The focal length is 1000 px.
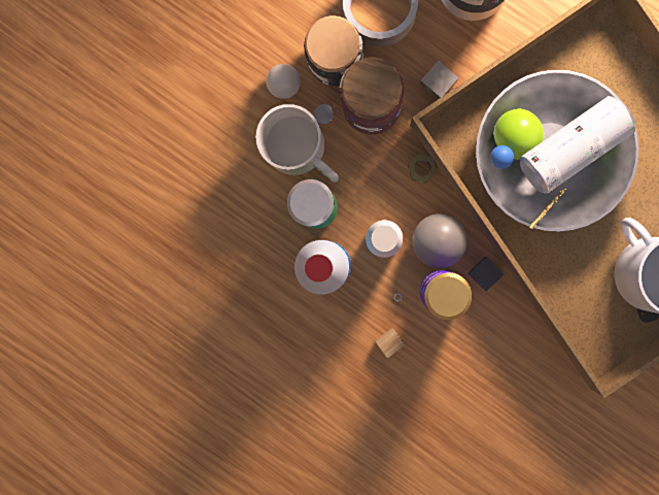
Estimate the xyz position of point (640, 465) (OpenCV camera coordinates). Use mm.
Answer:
(388, 271, 1241)

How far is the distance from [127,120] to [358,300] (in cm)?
37.4

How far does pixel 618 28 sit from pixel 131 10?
24.20 inches

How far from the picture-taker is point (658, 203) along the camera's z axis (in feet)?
4.06

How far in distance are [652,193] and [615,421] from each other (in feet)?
0.94

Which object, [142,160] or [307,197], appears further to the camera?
[142,160]

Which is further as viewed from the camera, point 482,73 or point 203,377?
point 203,377

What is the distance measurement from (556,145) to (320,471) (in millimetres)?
497

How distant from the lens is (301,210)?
3.696 feet

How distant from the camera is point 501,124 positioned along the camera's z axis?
119.2 cm

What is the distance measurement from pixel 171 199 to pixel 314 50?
10.72 inches

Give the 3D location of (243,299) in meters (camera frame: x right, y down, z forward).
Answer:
(-0.109, 0.066, 1.264)

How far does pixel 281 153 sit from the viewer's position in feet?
4.13

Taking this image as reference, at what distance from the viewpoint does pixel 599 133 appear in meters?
1.15

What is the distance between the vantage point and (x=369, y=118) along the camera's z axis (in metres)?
1.12

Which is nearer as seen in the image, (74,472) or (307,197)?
(307,197)

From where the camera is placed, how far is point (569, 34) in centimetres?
124.3

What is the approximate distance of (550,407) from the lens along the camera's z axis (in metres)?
1.25

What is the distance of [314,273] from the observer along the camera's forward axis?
3.499 ft

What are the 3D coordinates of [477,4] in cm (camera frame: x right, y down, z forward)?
(17.4, -28.5, 117.1)

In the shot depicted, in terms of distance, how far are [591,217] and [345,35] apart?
1.202 ft
